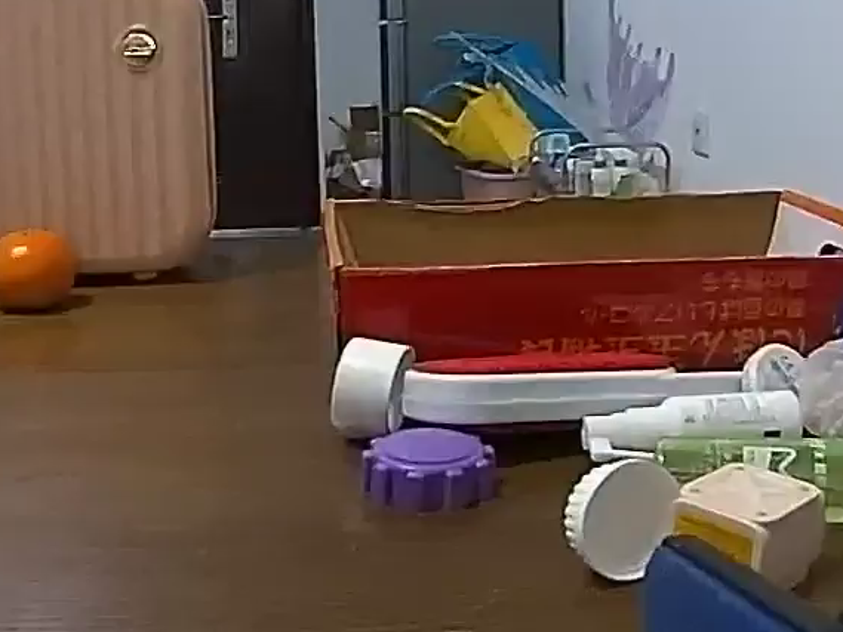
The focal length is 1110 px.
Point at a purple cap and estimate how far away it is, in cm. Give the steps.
Location: (430, 472)
Opposite edges: (363, 471), (497, 471)
Apparent size = 497 − 363 = 134 px
True size ≈ 5.3 cm
Depth = focal length × true size ÷ apparent size = 1110 × 5.3 ÷ 134 = 43.9 cm
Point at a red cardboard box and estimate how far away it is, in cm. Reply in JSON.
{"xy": [627, 307], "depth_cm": 52.0}
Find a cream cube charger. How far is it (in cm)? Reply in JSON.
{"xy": [753, 524], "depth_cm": 31.9}
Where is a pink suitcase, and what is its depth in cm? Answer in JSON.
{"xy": [20, 129], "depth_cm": 80.0}
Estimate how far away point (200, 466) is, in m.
0.474
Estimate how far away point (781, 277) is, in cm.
51.4
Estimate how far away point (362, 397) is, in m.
0.477
